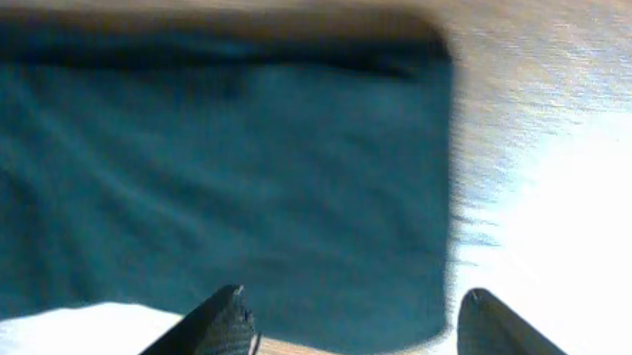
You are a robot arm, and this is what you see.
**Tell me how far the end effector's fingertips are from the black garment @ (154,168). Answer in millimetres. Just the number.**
128

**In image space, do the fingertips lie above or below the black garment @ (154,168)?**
below

